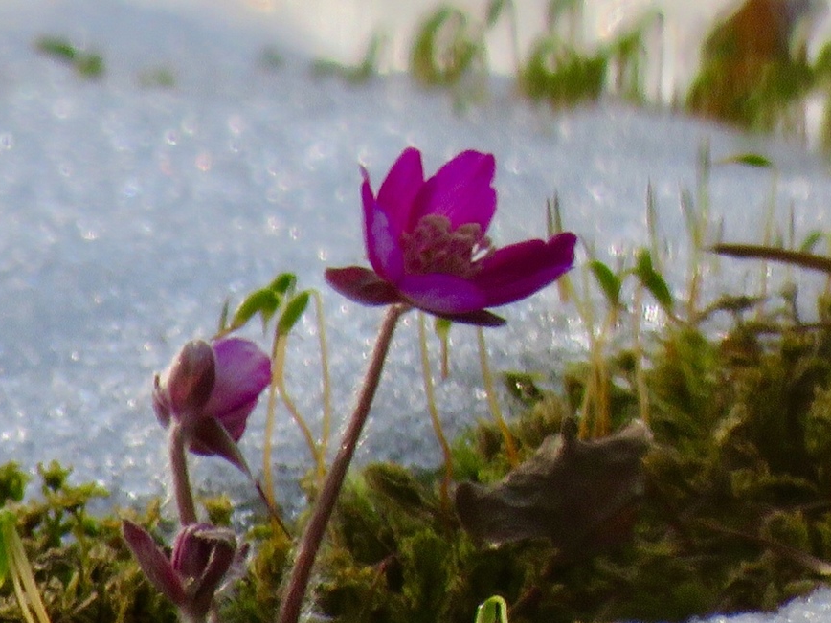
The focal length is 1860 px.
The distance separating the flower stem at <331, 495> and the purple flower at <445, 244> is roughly 3 centimetres.
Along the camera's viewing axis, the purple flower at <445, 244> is 19 centimetres out.
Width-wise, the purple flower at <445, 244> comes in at 2 centimetres.
